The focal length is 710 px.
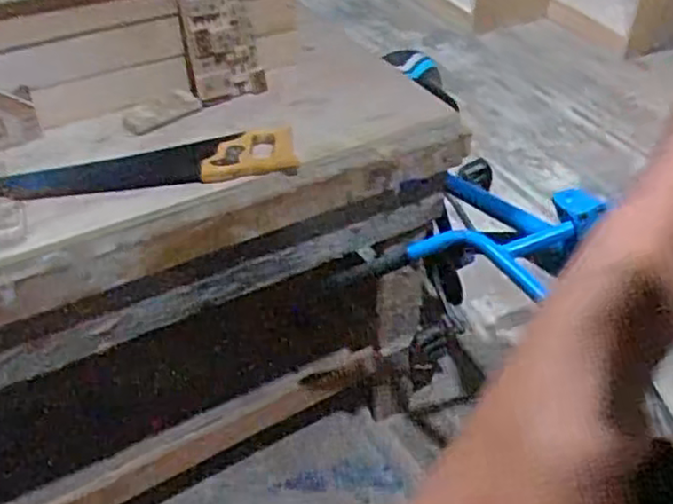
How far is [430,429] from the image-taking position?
1573 millimetres

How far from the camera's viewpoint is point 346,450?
1.567 metres

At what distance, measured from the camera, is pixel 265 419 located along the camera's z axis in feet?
4.516

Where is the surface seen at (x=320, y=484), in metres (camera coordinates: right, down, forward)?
(-0.034, 0.478, 1.470)

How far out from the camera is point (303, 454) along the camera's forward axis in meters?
1.537

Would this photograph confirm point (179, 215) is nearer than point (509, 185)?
Yes

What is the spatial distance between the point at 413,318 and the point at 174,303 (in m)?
0.552

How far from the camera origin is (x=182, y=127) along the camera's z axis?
1.090 m

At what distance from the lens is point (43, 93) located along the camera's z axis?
3.523 feet

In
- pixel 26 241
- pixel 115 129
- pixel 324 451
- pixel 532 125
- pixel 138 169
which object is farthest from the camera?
pixel 532 125

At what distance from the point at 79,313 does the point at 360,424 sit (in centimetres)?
84.1

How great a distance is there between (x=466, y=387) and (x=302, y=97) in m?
0.872

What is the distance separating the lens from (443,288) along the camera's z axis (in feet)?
4.690

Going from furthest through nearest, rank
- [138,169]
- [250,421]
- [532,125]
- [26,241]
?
[532,125] → [250,421] → [138,169] → [26,241]

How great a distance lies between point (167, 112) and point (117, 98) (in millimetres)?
100

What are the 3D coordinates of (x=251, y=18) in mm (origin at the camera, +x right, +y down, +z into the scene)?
(-138, -380, 1146)

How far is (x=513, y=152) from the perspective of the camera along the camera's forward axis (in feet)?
7.774

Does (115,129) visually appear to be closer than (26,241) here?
No

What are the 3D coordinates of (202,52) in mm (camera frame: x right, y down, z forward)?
(-211, -315, 1115)

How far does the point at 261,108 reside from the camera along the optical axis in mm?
1146

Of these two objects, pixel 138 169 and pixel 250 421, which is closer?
pixel 138 169

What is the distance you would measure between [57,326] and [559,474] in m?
0.871

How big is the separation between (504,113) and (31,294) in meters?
2.187
